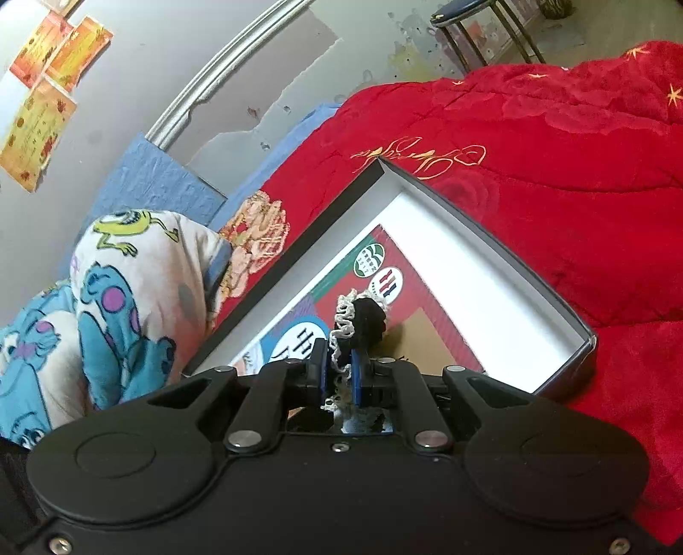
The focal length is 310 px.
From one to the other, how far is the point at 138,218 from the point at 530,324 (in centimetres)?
53.4

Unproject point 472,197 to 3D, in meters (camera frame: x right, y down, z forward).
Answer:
(0.095, -0.051, 0.209)

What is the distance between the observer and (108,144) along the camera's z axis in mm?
813

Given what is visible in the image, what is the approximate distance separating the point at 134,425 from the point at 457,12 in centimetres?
111.0

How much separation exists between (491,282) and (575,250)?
0.052 meters

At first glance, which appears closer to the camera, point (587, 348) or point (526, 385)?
point (587, 348)

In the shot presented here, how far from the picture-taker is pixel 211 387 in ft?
0.249

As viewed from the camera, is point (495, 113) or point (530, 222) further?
point (495, 113)

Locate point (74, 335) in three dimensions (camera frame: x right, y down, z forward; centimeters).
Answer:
(-39.0, 9.9, 34.0)

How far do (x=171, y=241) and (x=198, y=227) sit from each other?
0.311 feet

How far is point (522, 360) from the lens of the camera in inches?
4.98

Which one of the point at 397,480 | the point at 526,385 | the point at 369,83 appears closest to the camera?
the point at 397,480

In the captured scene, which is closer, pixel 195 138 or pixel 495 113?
pixel 495 113

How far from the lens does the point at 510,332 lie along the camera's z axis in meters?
0.139

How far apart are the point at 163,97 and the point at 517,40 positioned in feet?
3.796

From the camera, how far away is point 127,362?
314mm

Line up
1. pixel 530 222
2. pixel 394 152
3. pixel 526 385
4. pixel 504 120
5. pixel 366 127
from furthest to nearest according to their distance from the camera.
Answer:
pixel 366 127, pixel 394 152, pixel 504 120, pixel 530 222, pixel 526 385

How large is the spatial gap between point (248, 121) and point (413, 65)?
2.262ft

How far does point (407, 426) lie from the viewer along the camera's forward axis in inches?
2.37

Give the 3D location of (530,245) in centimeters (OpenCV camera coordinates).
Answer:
(10.8, -1.3, 15.6)

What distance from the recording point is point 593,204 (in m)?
0.136

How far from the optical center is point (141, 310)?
0.332 metres

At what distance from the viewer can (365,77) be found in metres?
1.035
